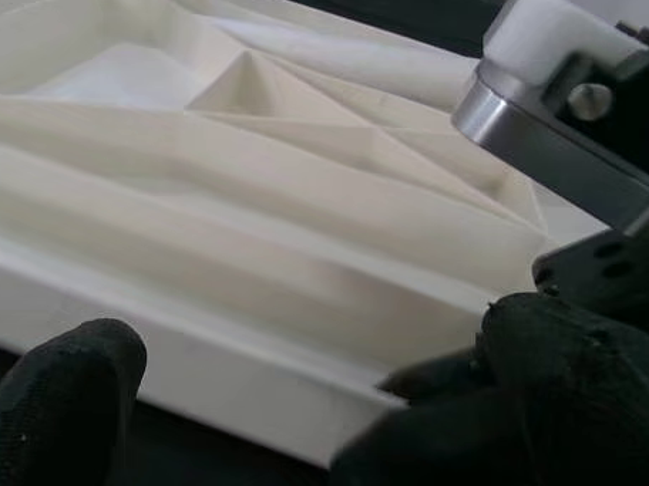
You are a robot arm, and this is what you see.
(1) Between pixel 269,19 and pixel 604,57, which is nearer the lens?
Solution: Pixel 604,57 is nearer.
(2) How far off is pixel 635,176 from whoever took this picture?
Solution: Close to 4.4 inches.
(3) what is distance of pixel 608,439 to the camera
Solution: I'd estimate 2.7 inches.
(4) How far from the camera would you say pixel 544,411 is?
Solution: Depth: 3.1 inches.
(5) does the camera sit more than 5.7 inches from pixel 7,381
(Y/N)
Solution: N
